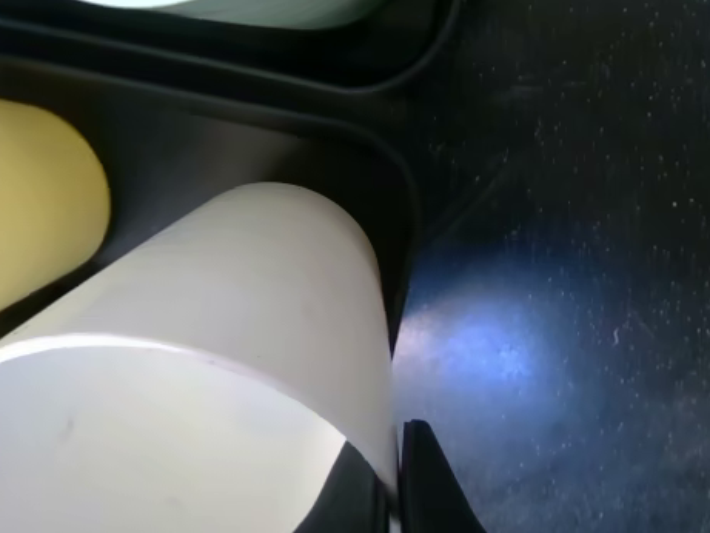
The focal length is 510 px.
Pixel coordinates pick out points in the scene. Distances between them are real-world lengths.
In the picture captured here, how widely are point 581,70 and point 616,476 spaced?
12.6cm

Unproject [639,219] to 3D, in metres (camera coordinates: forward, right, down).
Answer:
(0.134, 0.080, -0.013)

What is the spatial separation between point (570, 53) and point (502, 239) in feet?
0.171

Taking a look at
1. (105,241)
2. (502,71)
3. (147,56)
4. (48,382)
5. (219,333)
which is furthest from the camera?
(105,241)

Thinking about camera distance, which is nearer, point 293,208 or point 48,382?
point 48,382

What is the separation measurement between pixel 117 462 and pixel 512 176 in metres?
0.121

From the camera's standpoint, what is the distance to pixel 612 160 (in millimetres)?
132

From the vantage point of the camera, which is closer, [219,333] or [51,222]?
[219,333]

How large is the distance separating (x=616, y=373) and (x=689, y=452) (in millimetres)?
36

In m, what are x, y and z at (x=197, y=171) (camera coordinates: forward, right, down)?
(0.160, -0.048, -0.029)

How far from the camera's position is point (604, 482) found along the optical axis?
6.20 inches

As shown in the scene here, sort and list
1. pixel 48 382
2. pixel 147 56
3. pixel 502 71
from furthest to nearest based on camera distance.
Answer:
pixel 147 56, pixel 502 71, pixel 48 382

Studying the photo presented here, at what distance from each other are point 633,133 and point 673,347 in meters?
0.064

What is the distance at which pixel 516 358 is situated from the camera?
0.153m

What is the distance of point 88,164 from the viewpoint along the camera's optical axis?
0.542ft

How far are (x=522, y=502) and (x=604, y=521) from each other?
28 mm

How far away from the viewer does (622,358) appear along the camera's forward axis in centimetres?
14.6

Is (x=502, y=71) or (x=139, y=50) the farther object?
(x=139, y=50)

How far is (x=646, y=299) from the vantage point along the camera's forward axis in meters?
0.140

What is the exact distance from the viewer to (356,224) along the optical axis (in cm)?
14.9

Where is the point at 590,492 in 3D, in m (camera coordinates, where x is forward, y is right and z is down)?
(0.159, 0.078, 0.075)

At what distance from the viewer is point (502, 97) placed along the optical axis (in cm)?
13.4

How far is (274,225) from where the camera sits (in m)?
0.118
